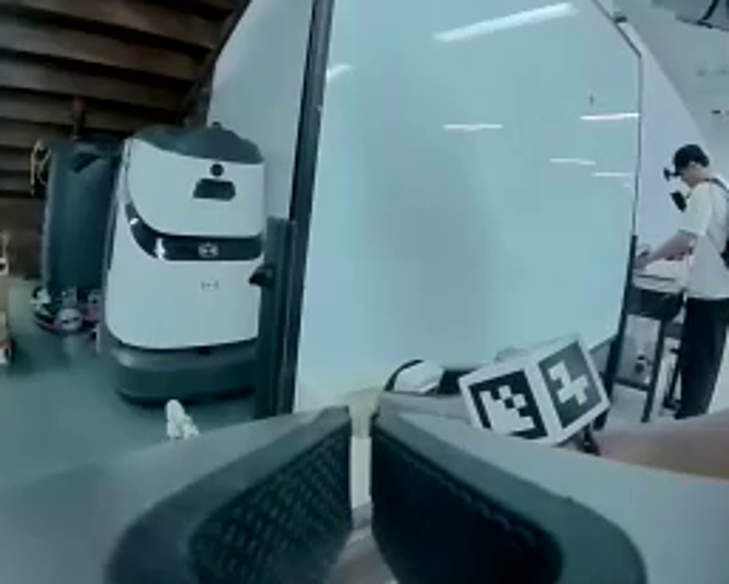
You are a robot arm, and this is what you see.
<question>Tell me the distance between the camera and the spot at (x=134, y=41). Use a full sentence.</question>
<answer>The spot at (x=134, y=41) has a depth from the camera of 187cm.</answer>
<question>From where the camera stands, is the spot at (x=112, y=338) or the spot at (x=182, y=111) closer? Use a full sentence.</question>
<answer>Between the spot at (x=112, y=338) and the spot at (x=182, y=111), the one more in the foreground is the spot at (x=112, y=338).</answer>
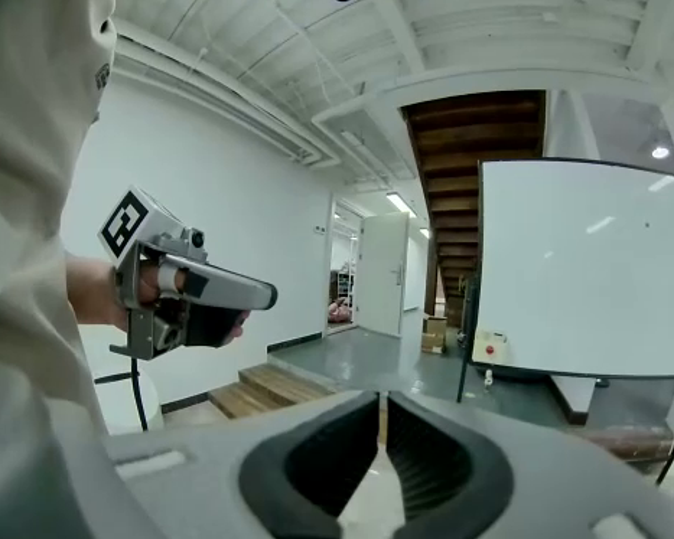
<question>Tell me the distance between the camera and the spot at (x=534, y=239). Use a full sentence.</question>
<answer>The spot at (x=534, y=239) has a depth from the camera of 63cm.</answer>
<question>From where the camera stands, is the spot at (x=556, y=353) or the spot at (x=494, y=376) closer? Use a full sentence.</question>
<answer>Between the spot at (x=556, y=353) and the spot at (x=494, y=376), the one more in the foreground is the spot at (x=556, y=353).</answer>
